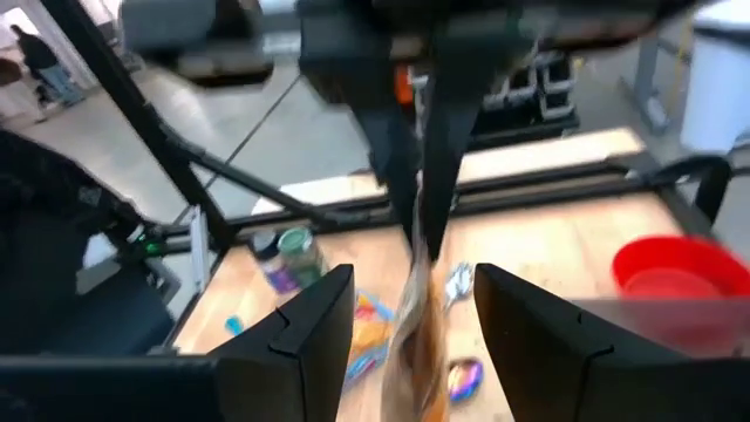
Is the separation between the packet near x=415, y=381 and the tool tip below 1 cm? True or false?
false

